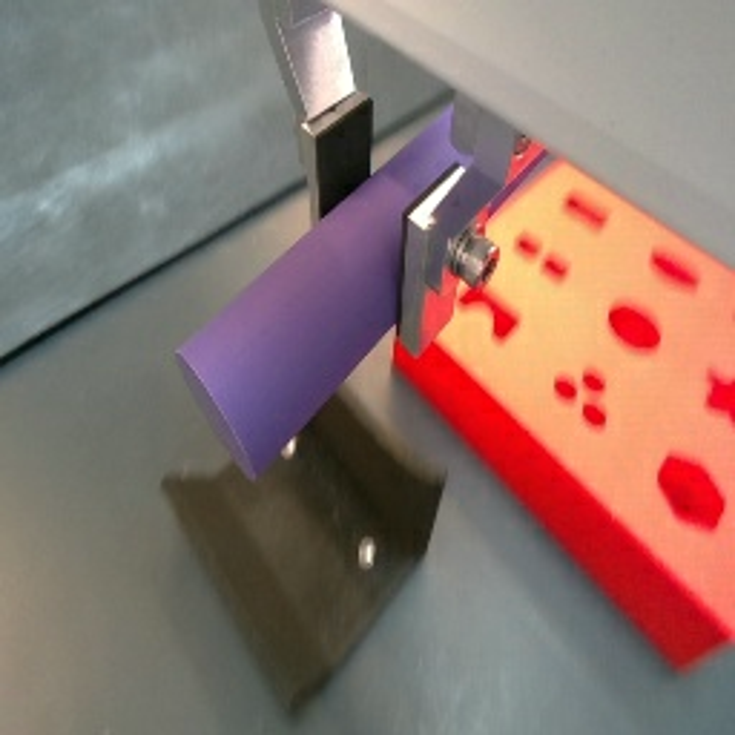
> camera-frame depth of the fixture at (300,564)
0.266 meters
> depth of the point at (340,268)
0.127 meters
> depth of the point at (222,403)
0.110 meters
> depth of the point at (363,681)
0.243 meters
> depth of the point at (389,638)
0.254 meters
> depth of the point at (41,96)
0.354 meters
